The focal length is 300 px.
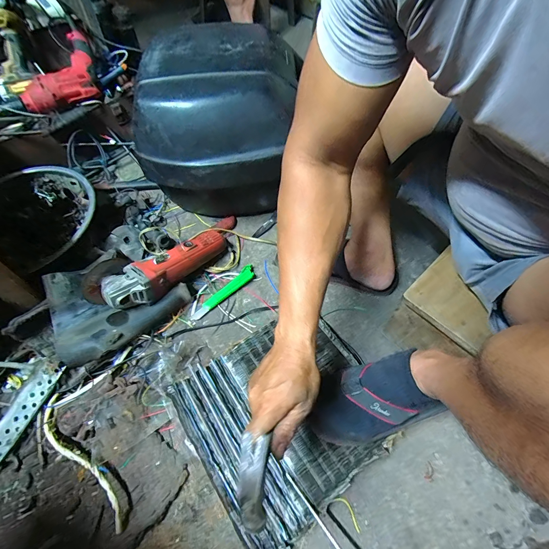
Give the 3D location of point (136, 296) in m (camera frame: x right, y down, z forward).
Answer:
(-0.254, 0.041, 0.558)

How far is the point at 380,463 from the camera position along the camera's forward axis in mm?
493

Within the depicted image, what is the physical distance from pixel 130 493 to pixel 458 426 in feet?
1.775

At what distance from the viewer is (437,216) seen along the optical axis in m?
0.505

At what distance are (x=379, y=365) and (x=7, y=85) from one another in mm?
1082

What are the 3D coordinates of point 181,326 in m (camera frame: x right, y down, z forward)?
(-0.186, 0.104, 0.612)

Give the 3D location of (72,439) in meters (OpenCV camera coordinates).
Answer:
(-0.316, 0.258, 0.476)

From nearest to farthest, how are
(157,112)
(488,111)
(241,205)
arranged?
(488,111)
(157,112)
(241,205)

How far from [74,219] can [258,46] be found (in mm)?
525

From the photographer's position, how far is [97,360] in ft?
1.754

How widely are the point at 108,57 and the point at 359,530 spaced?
49.70 inches

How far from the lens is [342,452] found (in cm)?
47.1

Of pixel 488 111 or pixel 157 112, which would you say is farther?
pixel 157 112

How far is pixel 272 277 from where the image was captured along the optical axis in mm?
686

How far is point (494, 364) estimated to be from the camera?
0.225 meters

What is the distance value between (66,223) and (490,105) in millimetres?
746

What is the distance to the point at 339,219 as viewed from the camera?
0.384 metres

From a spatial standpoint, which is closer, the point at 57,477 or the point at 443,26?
the point at 443,26

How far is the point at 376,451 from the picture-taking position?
477mm

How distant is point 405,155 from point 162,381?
55.8 cm

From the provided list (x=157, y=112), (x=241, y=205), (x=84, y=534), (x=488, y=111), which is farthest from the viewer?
(x=241, y=205)

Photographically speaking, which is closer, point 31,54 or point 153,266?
point 153,266

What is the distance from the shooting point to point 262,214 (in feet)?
2.588
